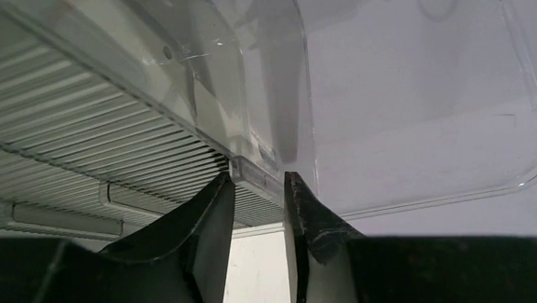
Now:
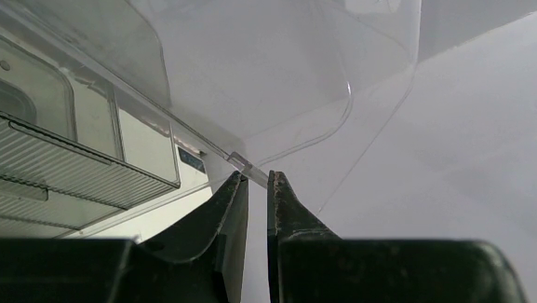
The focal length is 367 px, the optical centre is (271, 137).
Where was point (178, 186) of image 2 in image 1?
hidden
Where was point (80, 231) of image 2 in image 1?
hidden
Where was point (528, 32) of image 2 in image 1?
out of view
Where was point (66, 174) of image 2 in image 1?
hidden
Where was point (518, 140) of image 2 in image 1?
out of view
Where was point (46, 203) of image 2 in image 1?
hidden
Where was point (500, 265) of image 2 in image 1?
on the gripper
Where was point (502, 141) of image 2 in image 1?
out of view
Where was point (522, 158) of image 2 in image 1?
out of view
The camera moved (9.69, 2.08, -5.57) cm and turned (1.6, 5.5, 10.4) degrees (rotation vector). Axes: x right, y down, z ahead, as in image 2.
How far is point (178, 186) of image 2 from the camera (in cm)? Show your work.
In image 1: hidden, so can't triangulate
Estimated depth: about 31.1 cm
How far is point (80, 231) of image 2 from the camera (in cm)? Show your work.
In image 1: hidden, so can't triangulate
Estimated depth: about 33.7 cm
